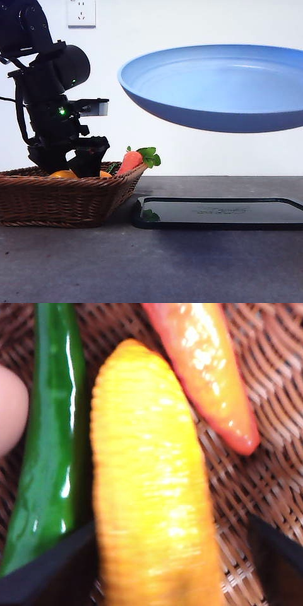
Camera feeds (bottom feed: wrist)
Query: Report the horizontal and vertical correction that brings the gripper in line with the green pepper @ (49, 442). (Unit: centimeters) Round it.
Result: Needs 5cm left and 3cm up to point at the green pepper @ (49, 442).
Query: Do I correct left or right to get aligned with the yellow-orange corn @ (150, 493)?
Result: My answer: left.
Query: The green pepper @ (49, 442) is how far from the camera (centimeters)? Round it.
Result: 12cm, roughly.
